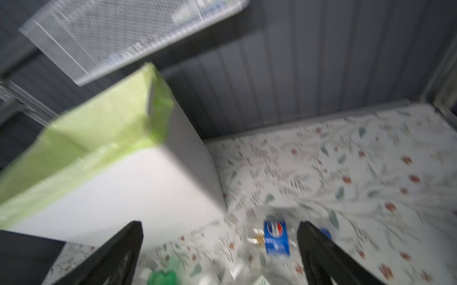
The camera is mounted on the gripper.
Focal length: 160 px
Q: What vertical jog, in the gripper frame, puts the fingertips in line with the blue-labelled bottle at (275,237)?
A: 19.2 cm down
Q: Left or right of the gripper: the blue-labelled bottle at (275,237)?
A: right
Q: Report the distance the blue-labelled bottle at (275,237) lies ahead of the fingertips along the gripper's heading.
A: 12.2 cm
